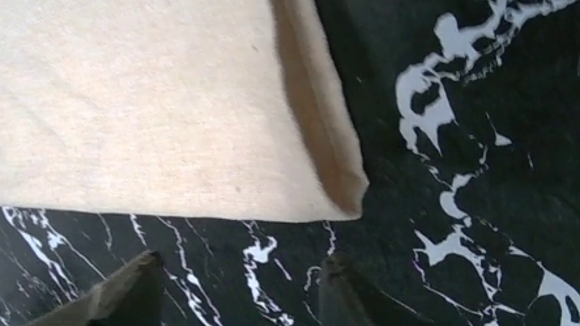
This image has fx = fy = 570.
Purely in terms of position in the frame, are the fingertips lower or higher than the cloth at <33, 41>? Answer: In the frame, the fingertips appear lower than the cloth at <33, 41>.
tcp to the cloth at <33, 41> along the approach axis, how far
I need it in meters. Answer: Looks like 0.116 meters.
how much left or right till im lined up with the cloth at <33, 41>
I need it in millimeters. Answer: Roughly 86 millimeters to the left for the cloth at <33, 41>.
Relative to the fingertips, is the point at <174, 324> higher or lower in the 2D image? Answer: In the 2D image, the point at <174, 324> appears lower than the fingertips.
